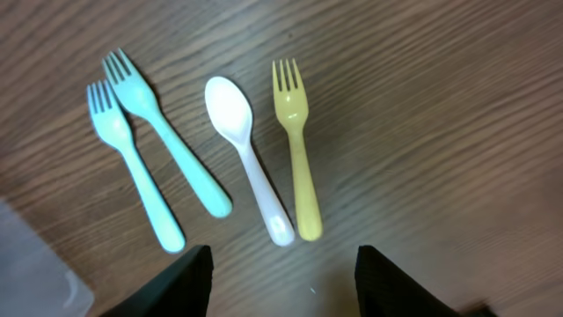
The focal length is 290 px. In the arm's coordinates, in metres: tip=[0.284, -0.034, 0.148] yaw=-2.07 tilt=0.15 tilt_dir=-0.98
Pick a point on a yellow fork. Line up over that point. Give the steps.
Yellow fork: pixel (290, 98)
Going straight down, the gripper lands at: (267, 144)
Offset right in the image ≈ 0.018 m
Offset up in the image ≈ 0.040 m
Image right, in the arm's axes = (cos(yaw), sin(yaw)) = (cos(-2.07), sin(-2.07)) = (-0.479, -0.878)
Image up, in the arm's axes = (-sin(yaw), cos(yaw)) = (0.878, -0.479)
Move = offset right × image right + offset up × image up = 0.018 × (-0.479, -0.878) + 0.040 × (0.878, -0.479) = (0.026, -0.035) m
Goal = tip + move = (0.284, -0.034) + (0.026, -0.035) = (0.310, -0.069) m
Distance to move = √(0.026² + (-0.035)²) = 0.044 m
Lined up already (within 0.02 m)? 0.044 ≥ 0.02, so no
